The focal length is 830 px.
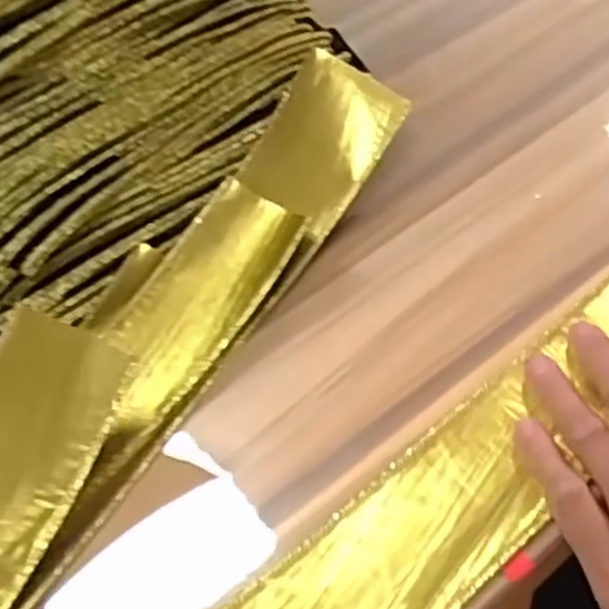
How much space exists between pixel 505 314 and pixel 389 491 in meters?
0.100

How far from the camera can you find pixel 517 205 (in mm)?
406

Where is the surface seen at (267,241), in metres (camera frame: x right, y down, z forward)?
(-0.015, -0.030, 0.406)

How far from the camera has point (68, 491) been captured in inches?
13.44

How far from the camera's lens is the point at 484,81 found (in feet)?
1.589

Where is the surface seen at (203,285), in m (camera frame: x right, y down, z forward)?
(-0.044, -0.009, 0.403)

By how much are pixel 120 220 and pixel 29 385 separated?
4.28 inches

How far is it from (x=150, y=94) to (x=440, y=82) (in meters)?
0.167

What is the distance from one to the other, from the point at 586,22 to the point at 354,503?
0.348 metres

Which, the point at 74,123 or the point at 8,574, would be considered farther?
the point at 74,123

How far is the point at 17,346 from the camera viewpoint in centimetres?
36.5

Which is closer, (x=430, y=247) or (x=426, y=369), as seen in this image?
(x=426, y=369)

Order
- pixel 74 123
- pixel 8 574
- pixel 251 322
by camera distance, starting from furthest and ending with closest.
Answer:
pixel 74 123, pixel 251 322, pixel 8 574

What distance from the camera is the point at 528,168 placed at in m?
0.420

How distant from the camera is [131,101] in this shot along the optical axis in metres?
0.442

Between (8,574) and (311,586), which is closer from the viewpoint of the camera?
(311,586)

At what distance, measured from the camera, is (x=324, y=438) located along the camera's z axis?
34.8 centimetres

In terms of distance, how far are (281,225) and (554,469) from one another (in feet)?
0.595

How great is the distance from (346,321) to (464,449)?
0.094 m

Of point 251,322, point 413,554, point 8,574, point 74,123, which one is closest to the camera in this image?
point 413,554

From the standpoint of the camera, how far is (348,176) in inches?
16.37

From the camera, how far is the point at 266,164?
0.429 m

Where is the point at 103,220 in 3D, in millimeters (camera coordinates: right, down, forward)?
(-94, -41, 432)
